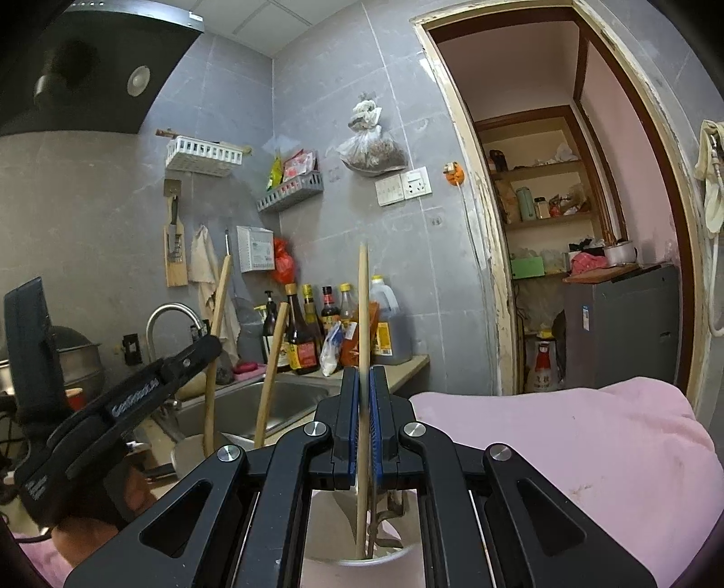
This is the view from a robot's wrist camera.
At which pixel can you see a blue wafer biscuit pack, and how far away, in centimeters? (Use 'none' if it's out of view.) none
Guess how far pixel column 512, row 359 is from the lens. 67 cm or so.
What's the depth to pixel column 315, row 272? About 100 cm from the camera.
